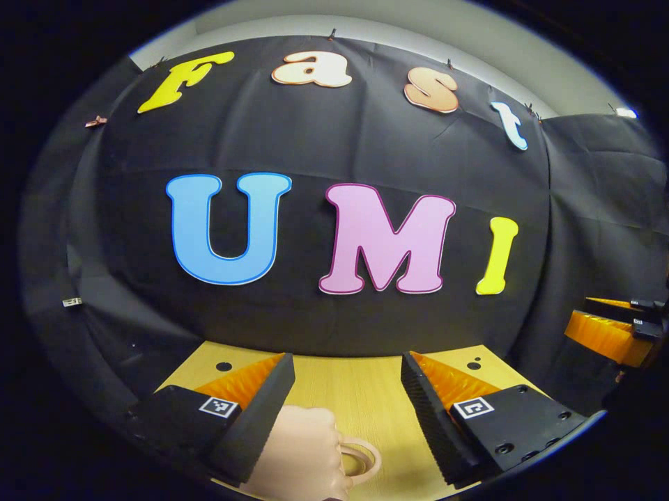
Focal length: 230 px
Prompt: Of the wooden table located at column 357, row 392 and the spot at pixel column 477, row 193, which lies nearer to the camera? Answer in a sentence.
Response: The wooden table located at column 357, row 392 is nearer the lens.

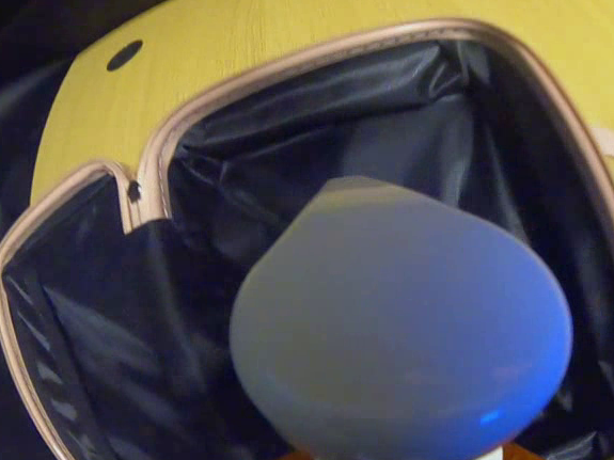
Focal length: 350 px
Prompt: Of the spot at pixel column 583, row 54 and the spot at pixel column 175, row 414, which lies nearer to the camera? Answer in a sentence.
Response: The spot at pixel column 175, row 414 is nearer the lens.

